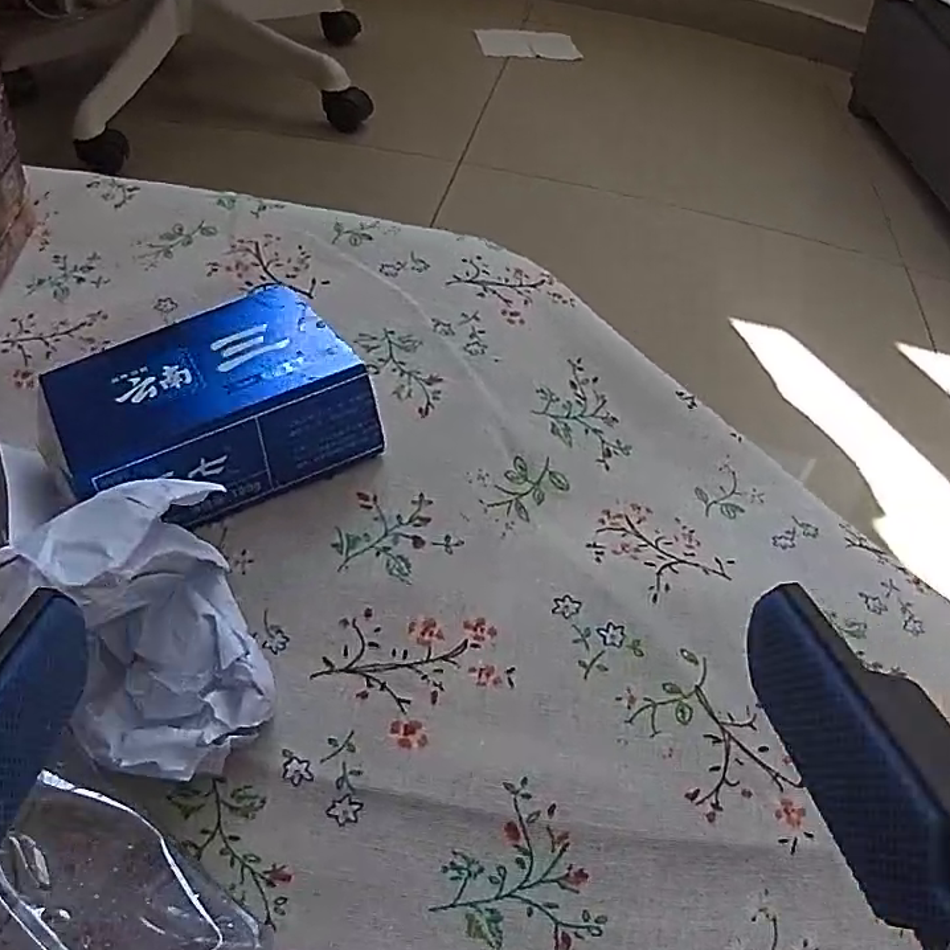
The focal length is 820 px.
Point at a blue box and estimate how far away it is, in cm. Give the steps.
Location: (249, 398)
Endpoints: (64, 471), (358, 357)
Span in the image = √((358 − 64)² + (471 − 357)²) = 315 px
Physical span ≈ 10.3 cm
Distance from the camera = focal length × physical span ÷ span in the image = 820 × 10.3 ÷ 315 = 26.8 cm
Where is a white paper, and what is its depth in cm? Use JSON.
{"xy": [183, 679], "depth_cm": 20.2}
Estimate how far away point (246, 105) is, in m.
1.05
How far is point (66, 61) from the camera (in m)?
1.08
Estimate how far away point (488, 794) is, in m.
0.20
